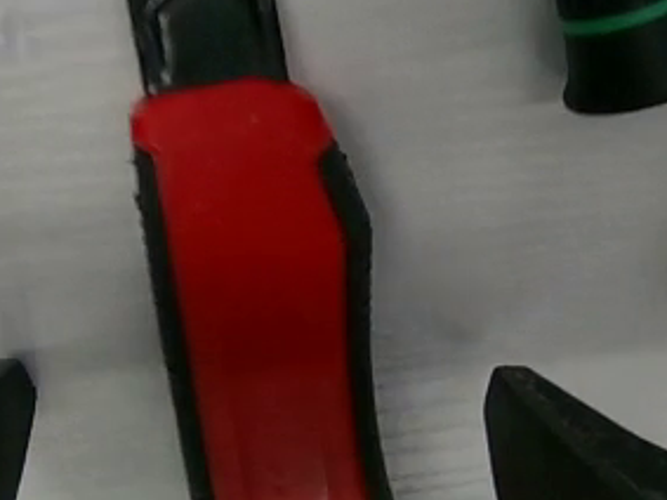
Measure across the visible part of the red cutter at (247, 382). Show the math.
Actual size ≈ 2.9 cm
Edges: (172, 398), (369, 358)
Size in the image = √((369 - 172)² + (398 - 358)²) = 201 px
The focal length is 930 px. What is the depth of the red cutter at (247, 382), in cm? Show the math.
Depth = focal length · actual size / size in the image = 930 · 2.9 / 201 = 13.4 cm
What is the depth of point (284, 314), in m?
0.129
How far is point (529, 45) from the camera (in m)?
0.134
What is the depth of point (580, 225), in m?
0.147
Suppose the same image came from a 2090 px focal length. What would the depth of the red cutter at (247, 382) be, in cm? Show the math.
Depth = focal length · actual size / size in the image = 2090 · 2.9 / 201 = 30.2 cm
